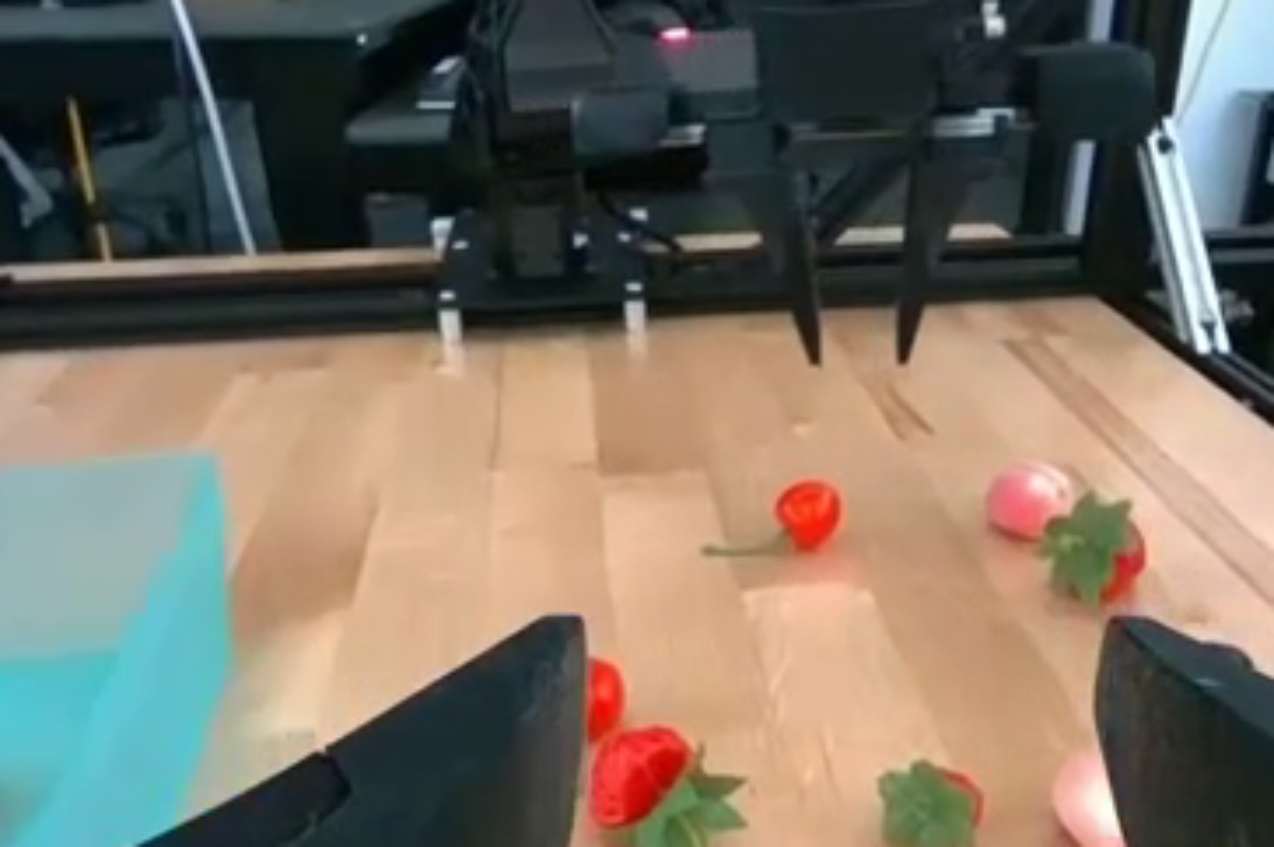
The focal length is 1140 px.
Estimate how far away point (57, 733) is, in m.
0.346
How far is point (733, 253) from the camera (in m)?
0.726
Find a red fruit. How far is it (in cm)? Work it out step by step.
Location: (645, 754)
Opposite edges: (592, 816), (669, 729)
Span in pixels = sqrt((669 - 592)**2 + (816 - 729)**2) = 116 px
True span ~ 3.0 cm
Distance from the camera = focal length * true span / span in pixels = 1140 * 3.0 / 116 = 29.5 cm
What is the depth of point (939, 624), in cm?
39.9
